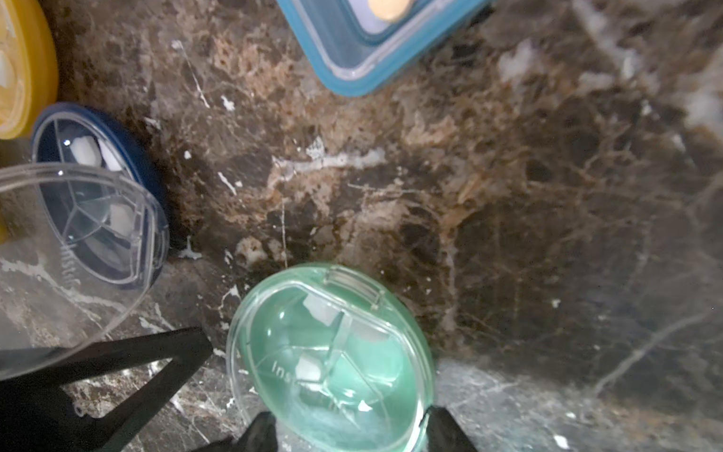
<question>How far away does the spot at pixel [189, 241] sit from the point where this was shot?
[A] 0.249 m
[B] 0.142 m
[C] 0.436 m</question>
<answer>[B]</answer>
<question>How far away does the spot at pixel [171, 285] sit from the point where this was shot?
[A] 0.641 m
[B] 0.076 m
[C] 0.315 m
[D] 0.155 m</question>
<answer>[D]</answer>
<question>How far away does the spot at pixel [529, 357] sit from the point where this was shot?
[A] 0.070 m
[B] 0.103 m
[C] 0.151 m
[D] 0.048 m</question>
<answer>[B]</answer>
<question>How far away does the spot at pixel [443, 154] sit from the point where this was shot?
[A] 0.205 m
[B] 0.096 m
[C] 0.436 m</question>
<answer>[B]</answer>
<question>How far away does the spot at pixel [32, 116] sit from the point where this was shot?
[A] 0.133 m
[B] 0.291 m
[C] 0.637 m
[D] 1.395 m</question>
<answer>[A]</answer>
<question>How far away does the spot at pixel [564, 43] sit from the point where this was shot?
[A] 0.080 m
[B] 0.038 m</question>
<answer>[A]</answer>
